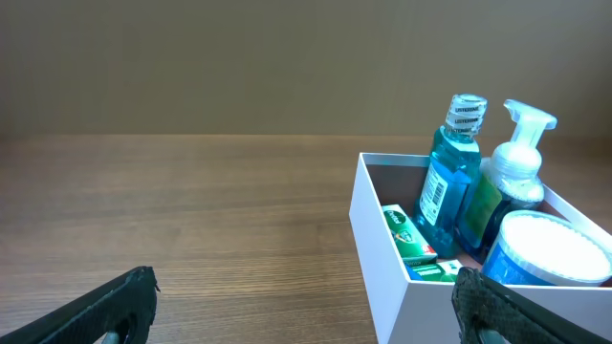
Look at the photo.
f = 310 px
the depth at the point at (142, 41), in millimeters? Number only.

510

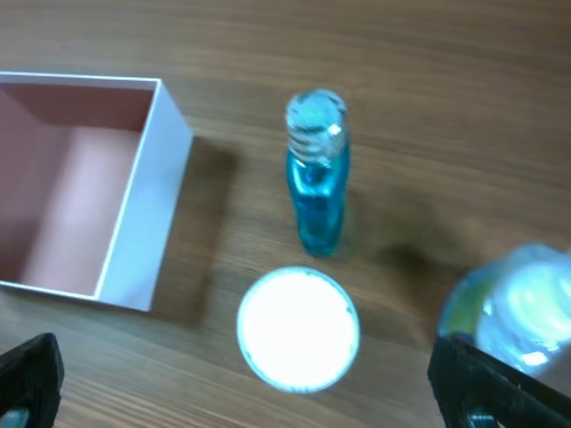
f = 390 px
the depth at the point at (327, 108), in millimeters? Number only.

204

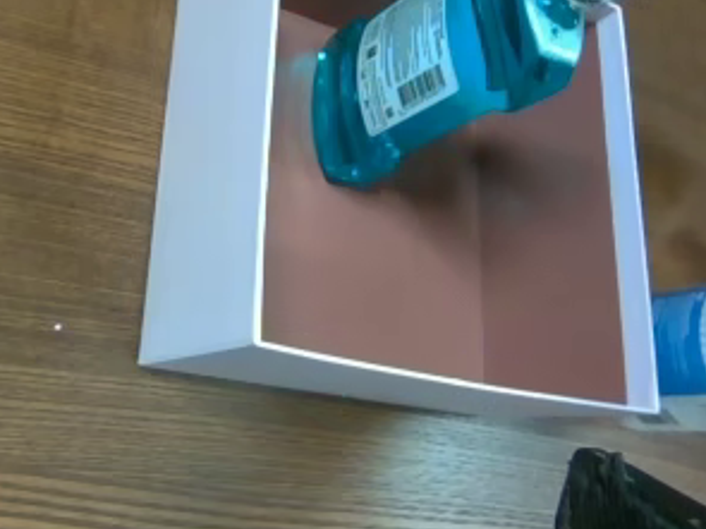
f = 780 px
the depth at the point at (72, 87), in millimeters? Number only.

309

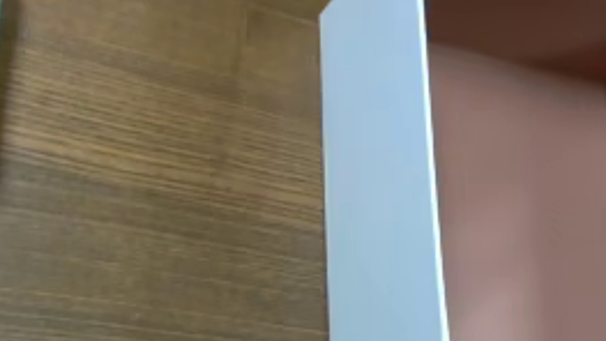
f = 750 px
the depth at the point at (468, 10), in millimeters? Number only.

371

